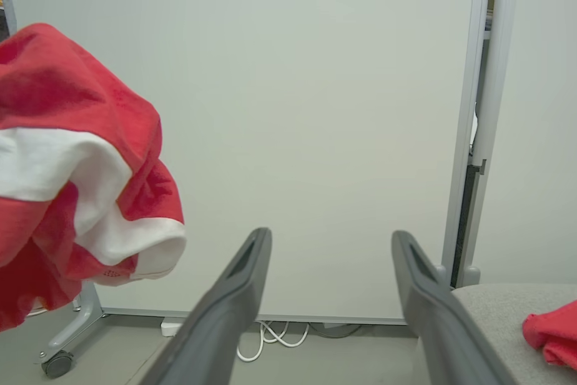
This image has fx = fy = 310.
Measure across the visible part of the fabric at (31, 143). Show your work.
True size ≈ 14.0 cm
Endpoints: (5, 40), (71, 300)
Size in the image = √((71 - 5)² + (300 - 40)²) = 268 px
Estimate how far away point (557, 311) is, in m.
0.320
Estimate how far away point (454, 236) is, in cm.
73.1
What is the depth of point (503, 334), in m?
0.367
